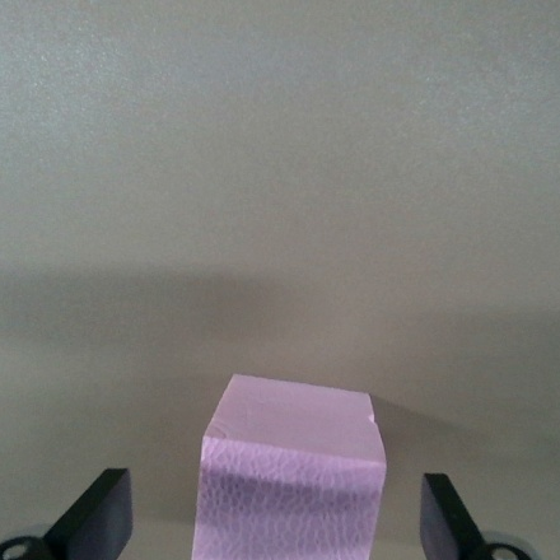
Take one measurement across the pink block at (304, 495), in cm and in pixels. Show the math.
True span ≈ 5.6 cm
Edge pixels: (200, 480), (378, 507)
Span in pixels = √((378 - 200)² + (507 - 480)²) = 180 px
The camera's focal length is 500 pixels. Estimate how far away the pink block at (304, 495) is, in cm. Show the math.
Distance from the camera = focal length · true span / span in pixels = 500 · 5.6 / 180 = 15.6 cm
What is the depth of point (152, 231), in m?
0.20
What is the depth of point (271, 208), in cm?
19.5
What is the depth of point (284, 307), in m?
0.20
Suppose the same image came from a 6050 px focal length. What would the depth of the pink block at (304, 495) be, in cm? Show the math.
Distance from the camera = focal length · true span / span in pixels = 6050 · 5.6 / 180 = 188.2 cm
